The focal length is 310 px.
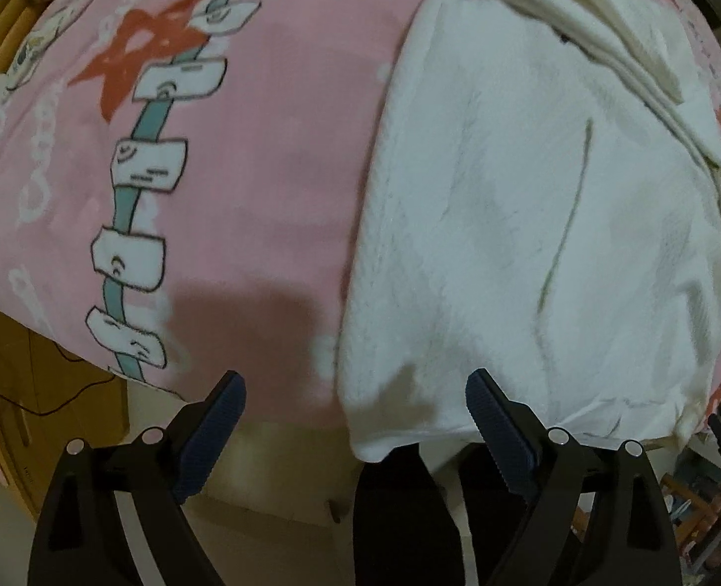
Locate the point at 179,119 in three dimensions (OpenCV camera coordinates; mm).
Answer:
(-138, -132, 176)

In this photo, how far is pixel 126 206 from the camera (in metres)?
0.180

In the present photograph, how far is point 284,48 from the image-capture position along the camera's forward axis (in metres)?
0.173

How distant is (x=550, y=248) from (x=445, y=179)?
0.097 m

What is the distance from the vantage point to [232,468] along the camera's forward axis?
742 millimetres

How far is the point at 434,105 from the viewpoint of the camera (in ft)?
0.578

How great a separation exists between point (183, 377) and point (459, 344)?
0.209 metres

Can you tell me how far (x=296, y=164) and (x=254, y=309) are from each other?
3.96 inches

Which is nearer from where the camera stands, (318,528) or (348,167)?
(348,167)

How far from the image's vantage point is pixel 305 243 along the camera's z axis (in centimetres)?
19.3

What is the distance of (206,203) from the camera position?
7.34 inches

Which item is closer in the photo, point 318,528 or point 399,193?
point 399,193

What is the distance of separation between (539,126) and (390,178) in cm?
13.9

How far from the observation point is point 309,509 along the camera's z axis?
2.509ft

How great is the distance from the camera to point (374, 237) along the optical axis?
0.601 feet

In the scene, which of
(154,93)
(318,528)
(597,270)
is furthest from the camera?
(318,528)

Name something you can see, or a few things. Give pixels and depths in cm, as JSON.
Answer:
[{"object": "white fleece garment", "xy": [523, 240], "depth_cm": 19.3}, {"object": "pink printed blanket", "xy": [274, 161], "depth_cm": 18.5}]

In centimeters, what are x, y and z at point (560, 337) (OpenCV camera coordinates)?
(16.0, 3.6, 20.5)
